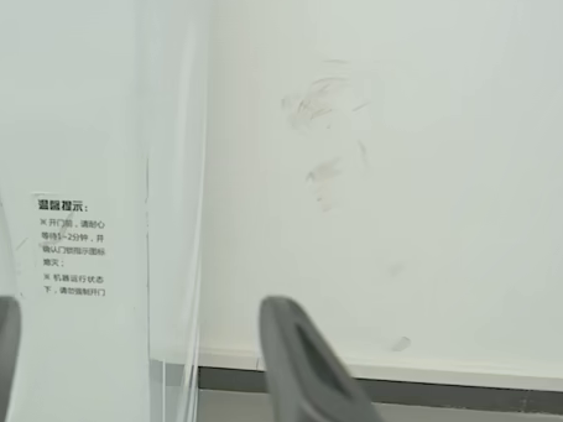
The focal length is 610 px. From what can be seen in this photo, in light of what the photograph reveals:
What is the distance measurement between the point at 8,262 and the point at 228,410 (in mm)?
740

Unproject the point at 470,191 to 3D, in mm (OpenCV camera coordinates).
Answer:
(247, -24, 916)

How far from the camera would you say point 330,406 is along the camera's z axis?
8.9cm

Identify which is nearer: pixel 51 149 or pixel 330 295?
pixel 51 149

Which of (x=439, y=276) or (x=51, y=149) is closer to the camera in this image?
(x=51, y=149)

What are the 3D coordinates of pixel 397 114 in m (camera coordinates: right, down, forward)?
(0.146, -0.125, 0.883)

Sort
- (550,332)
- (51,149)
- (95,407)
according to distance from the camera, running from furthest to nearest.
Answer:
1. (550,332)
2. (95,407)
3. (51,149)

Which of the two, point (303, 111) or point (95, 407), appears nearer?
point (95, 407)

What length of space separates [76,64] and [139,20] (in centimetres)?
3.0

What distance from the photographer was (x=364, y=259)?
0.94 m

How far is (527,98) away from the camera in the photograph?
2.901 feet

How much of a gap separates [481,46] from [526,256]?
295mm

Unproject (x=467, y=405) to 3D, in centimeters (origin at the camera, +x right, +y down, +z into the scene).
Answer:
(28.1, 30.1, 100.7)

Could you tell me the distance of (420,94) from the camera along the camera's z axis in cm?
87.6

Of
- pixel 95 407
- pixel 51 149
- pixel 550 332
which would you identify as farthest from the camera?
pixel 550 332

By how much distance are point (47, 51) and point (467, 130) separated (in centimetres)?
73.4

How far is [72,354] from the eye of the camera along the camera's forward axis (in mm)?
280

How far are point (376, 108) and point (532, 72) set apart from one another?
0.617ft

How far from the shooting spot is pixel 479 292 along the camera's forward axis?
957mm

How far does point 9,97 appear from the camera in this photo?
0.24m

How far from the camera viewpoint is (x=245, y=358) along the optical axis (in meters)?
0.98

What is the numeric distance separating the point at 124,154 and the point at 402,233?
71.7cm

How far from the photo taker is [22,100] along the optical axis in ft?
0.79
